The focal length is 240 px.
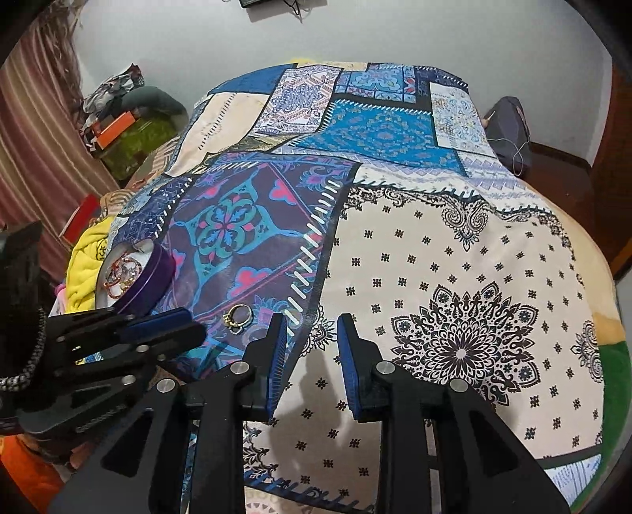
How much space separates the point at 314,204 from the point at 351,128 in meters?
0.308

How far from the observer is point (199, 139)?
48.5cm

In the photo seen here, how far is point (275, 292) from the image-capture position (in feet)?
0.607

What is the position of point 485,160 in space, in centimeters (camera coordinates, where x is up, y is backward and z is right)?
(16.3, -29.3, 28.7)

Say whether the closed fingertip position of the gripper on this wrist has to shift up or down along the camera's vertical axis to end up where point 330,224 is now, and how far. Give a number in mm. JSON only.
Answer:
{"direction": "up", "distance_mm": 65}

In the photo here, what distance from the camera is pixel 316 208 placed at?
0.667 feet

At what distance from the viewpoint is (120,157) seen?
1.153 meters

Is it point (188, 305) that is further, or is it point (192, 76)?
point (192, 76)

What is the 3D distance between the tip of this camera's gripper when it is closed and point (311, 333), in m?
0.041

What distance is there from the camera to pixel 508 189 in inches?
7.78

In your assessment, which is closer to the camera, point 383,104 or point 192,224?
point 192,224

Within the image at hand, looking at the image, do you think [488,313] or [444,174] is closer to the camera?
[488,313]

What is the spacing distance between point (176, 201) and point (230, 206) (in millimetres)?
104

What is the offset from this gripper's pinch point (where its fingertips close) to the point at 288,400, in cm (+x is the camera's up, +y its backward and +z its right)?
(-5.1, -0.6, -1.3)

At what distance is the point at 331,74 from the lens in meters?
0.490

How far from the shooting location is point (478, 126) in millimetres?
361

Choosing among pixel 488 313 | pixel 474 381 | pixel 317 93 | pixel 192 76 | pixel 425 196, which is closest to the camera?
pixel 474 381

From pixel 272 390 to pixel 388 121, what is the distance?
49.7 centimetres

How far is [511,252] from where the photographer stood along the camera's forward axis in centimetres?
13.0

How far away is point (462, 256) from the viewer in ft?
0.524

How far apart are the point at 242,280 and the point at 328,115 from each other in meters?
0.418

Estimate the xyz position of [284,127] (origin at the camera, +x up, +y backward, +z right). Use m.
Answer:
(0.277, -0.451, -0.049)

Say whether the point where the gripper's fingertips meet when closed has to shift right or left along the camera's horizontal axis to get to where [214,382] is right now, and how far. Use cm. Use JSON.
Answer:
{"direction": "left", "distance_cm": 3.2}

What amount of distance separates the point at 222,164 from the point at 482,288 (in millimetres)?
314

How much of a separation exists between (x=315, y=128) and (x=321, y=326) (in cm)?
41.4

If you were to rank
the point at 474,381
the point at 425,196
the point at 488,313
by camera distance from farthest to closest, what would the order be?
the point at 425,196 > the point at 488,313 > the point at 474,381

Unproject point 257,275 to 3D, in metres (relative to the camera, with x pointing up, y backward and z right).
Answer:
(-0.011, -0.193, -0.040)
